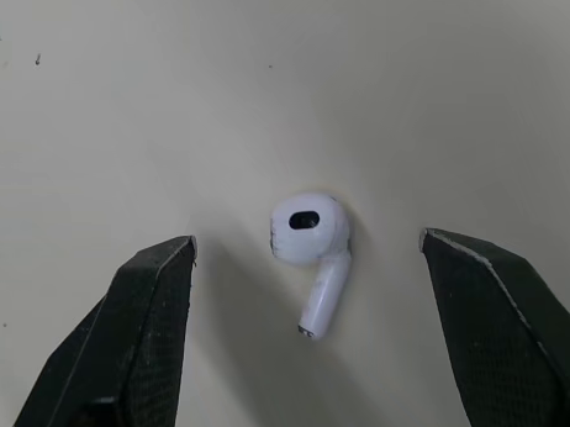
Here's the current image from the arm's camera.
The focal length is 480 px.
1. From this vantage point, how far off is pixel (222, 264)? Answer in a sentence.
The photo places pixel (222, 264) at a depth of 10.7 cm.
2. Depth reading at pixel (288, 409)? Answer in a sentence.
The range from the camera to pixel (288, 409) is 10.3 cm.
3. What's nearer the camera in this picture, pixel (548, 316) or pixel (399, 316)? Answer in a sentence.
Weighing pixel (548, 316) against pixel (399, 316) for camera distance, the nearer is pixel (548, 316).
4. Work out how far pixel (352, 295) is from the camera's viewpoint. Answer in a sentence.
In camera coordinates, pixel (352, 295) has a depth of 10.4 cm.
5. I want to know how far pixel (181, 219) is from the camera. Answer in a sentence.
The estimated depth of pixel (181, 219) from the camera is 10.9 cm.
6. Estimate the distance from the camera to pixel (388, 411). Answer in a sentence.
The distance between the lens and pixel (388, 411) is 10.1 cm.
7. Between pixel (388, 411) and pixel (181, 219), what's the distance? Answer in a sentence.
The direct distance between pixel (388, 411) and pixel (181, 219) works out to 6.0 cm.
